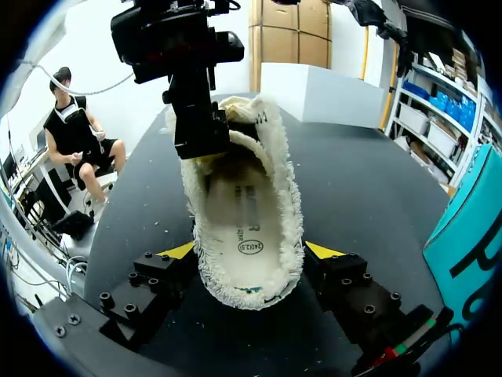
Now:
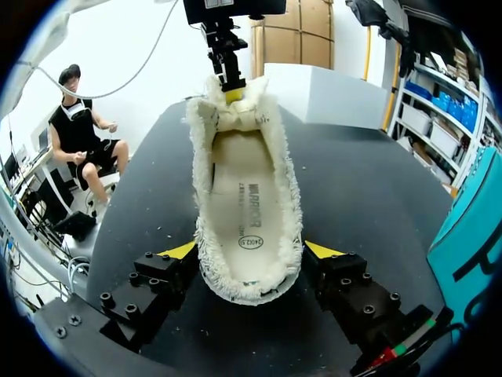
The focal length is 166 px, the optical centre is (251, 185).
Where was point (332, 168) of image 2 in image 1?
[330, 167]
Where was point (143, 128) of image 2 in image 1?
[139, 127]
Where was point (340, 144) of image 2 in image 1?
[337, 143]
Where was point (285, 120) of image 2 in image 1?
[284, 121]
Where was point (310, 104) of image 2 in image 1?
[307, 103]
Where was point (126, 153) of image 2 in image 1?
[123, 153]
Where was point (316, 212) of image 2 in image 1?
[314, 210]
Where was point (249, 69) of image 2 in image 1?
[246, 68]
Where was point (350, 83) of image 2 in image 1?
[347, 83]
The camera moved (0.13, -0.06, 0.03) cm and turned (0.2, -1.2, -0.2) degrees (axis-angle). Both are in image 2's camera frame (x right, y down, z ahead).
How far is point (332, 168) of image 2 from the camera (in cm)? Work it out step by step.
Same point in image 1: (330, 167)
Lens distortion: too large to triangulate
Depth ≈ 22.3 cm
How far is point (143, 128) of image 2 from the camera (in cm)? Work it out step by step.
Same point in image 1: (139, 127)
Lens distortion: too large to triangulate
Depth ≈ 135.6 cm
